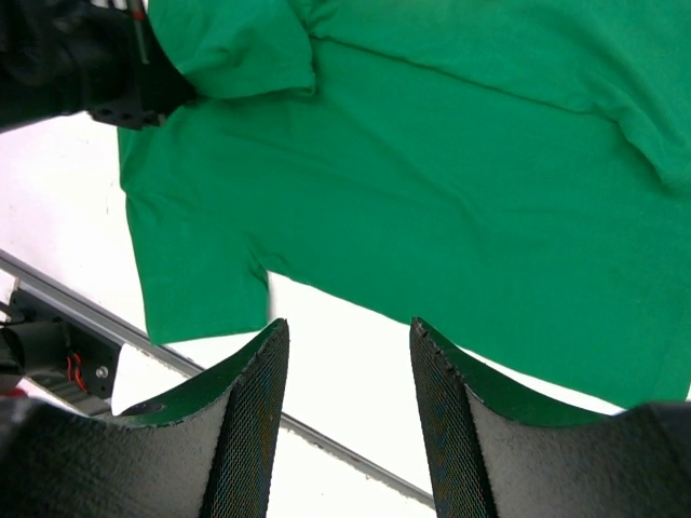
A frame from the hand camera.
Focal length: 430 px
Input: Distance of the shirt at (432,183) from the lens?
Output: 37.5 cm
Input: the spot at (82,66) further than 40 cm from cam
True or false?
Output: False
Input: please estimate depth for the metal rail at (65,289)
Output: 54.4 cm
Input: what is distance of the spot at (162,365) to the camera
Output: 48.4 cm
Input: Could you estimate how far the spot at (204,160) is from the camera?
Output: 45.5 cm
